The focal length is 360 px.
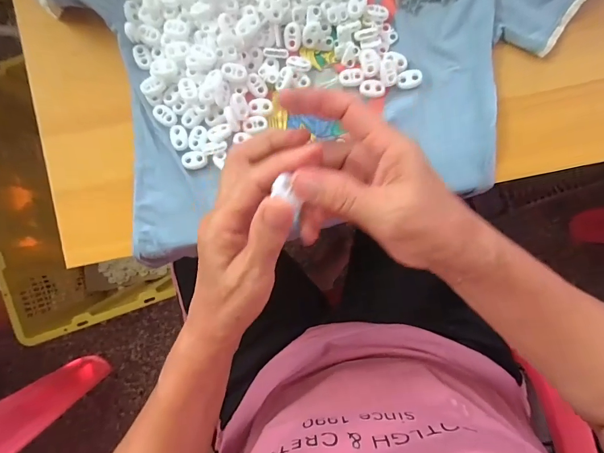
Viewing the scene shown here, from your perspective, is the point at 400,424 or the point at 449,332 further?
the point at 449,332

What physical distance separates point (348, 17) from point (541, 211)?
722 millimetres

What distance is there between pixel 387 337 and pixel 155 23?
378 mm

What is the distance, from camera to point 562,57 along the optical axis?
1.068 feet

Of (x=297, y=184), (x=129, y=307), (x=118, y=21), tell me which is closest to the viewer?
(x=297, y=184)

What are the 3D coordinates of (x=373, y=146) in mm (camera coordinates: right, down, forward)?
(44, -50, 223)

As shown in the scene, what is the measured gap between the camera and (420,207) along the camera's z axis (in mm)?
213

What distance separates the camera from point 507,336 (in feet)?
0.943

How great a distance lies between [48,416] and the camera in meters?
0.666

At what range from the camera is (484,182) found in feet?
1.064

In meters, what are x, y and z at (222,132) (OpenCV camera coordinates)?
(-0.071, -0.083, 0.319)

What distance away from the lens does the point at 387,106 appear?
1.052ft

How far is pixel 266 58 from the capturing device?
1.054 feet

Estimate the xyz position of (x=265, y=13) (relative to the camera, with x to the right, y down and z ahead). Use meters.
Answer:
(-0.031, -0.182, 0.308)

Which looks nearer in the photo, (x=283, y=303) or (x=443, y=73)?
(x=443, y=73)

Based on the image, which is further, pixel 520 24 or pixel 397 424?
pixel 520 24

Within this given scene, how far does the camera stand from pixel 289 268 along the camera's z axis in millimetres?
518

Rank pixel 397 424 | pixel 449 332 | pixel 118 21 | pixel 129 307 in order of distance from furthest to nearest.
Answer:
pixel 129 307 → pixel 449 332 → pixel 118 21 → pixel 397 424

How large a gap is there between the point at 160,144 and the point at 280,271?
0.833 ft

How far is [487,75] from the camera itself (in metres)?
0.320

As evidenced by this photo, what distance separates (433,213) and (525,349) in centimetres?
16.2

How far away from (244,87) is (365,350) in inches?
11.22

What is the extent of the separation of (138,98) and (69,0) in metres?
0.087
